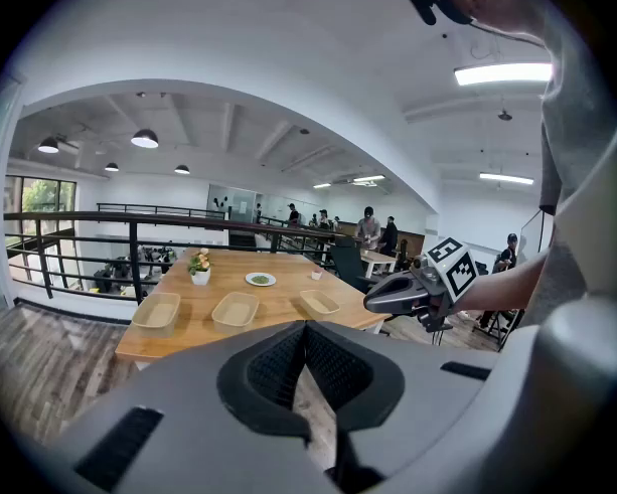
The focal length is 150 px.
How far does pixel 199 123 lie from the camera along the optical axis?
2.845 m

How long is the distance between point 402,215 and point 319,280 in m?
4.922

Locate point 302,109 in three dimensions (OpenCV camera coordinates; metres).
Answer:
(-0.049, -1.425, 1.237)

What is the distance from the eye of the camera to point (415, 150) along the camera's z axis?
2.566 meters

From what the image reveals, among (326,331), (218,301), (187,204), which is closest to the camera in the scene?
(326,331)

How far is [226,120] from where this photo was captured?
290.9 cm

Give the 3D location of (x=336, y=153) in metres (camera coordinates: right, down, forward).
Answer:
(0.918, -2.981, 4.339)

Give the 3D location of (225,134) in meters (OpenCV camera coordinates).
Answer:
(-2.434, -3.375, 3.525)

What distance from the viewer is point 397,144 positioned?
2.214 m

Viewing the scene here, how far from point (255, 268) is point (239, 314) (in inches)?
18.62

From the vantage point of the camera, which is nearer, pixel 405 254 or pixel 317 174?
pixel 405 254

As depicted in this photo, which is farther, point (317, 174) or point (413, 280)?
point (317, 174)

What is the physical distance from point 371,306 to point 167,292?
68.6 cm

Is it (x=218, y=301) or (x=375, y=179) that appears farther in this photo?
(x=375, y=179)

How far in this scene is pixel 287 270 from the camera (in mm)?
1000

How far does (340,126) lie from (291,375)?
2161mm

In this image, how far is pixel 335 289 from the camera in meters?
0.849

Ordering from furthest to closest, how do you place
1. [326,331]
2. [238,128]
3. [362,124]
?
1. [238,128]
2. [362,124]
3. [326,331]

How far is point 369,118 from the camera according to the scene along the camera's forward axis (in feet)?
5.833

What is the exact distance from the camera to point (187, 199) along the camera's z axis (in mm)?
4616

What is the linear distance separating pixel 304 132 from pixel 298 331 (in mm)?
3561

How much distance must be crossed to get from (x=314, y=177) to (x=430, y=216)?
453.6cm

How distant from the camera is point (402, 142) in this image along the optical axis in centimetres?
229.1
